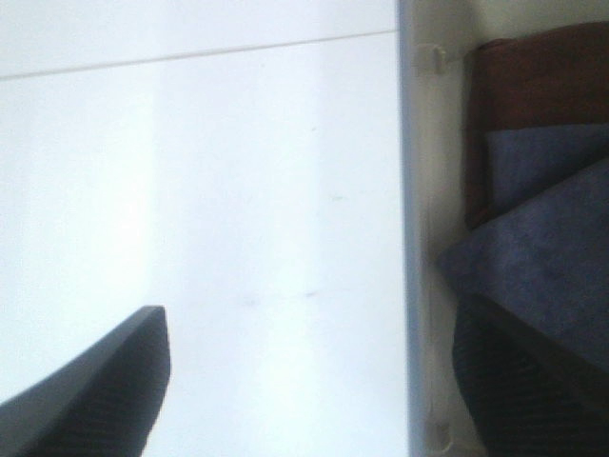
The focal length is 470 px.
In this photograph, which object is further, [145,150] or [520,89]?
[145,150]

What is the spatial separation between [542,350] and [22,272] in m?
0.491

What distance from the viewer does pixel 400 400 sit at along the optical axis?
0.378 m

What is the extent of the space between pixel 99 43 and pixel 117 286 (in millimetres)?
244

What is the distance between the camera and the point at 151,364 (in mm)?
107

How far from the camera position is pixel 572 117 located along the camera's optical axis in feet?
1.174

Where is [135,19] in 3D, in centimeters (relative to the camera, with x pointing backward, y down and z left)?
(-47.9, -19.2, 16.9)

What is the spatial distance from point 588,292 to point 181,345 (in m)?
0.320

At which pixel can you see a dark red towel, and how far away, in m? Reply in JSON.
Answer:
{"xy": [538, 86], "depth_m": 0.367}

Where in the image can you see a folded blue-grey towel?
(543, 248)

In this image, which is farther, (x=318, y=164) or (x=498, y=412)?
(x=318, y=164)

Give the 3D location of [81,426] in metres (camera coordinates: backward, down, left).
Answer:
(-0.077, 0.034, 0.036)

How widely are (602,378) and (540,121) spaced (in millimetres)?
325

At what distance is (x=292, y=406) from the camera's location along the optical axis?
39.5cm

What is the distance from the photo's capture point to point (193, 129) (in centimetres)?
44.9

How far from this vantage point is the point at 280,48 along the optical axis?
44.1 centimetres

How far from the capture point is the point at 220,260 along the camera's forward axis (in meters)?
0.425

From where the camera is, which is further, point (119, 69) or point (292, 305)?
point (119, 69)

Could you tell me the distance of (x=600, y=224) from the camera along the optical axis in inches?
12.66
